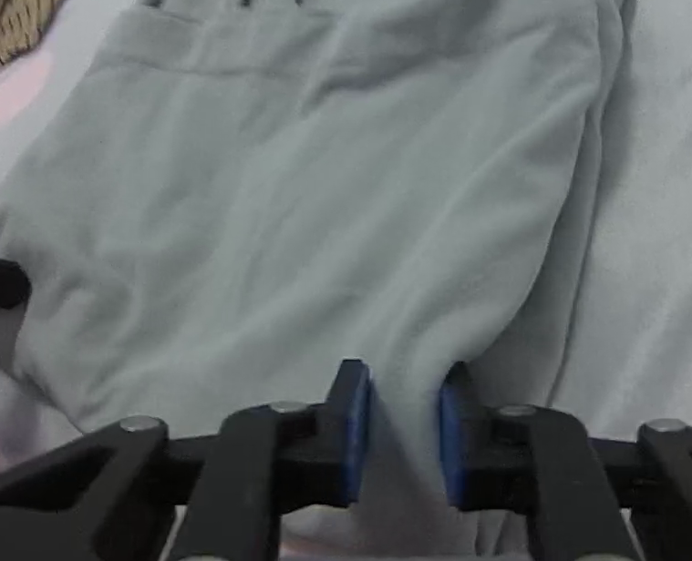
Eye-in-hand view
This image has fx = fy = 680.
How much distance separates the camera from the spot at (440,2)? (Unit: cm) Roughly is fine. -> 20 cm
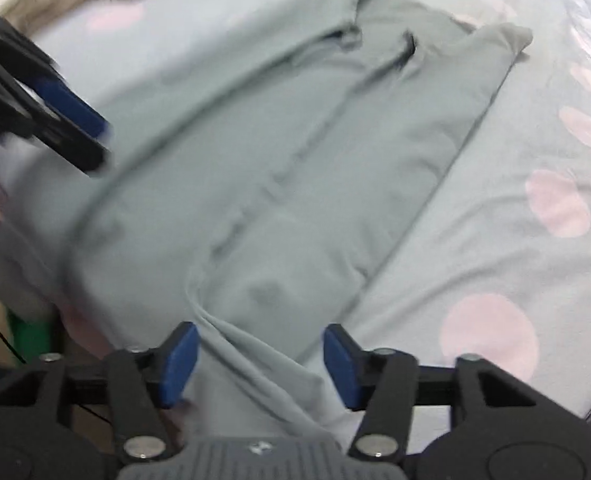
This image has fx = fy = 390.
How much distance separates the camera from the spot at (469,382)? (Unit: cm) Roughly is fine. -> 8 cm
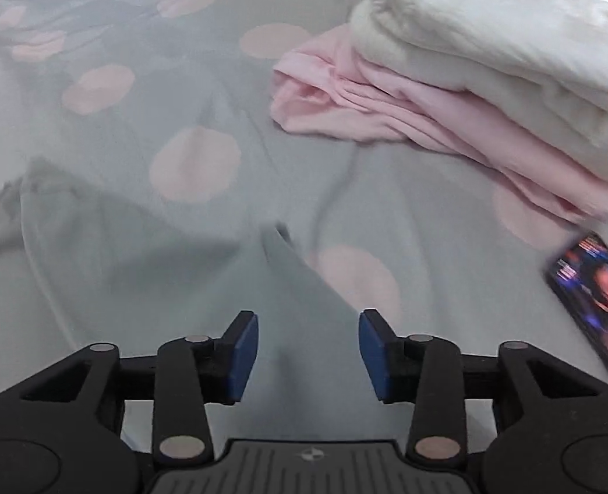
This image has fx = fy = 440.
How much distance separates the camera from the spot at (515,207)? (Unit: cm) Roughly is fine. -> 29 cm
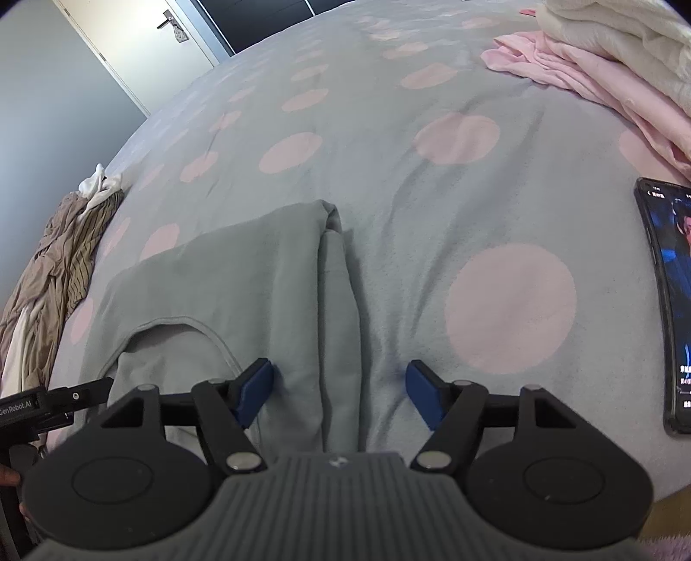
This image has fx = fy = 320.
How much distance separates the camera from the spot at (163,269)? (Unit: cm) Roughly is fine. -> 21 cm
